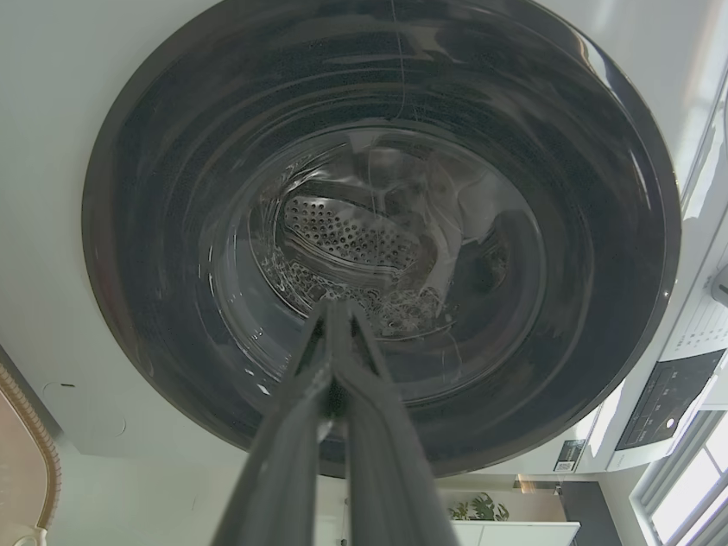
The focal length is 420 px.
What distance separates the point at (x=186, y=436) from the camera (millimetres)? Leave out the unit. 523
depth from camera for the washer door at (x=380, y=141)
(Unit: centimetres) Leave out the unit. 33.7
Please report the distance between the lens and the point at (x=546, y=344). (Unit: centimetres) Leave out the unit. 38.6
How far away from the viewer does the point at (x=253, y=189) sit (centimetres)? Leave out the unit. 36.2
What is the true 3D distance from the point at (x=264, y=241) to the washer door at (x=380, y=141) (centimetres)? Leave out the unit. 14.4
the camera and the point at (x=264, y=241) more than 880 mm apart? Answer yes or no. no
